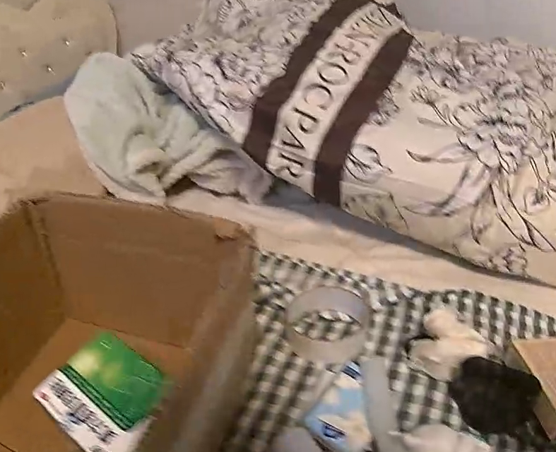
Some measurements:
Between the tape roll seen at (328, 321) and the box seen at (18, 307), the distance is 30.6 centimetres.
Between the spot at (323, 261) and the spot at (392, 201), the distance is 11.1 centimetres.
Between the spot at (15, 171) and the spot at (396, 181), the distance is 49.3 centimetres.
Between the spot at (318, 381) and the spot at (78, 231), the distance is 25.1 centimetres.
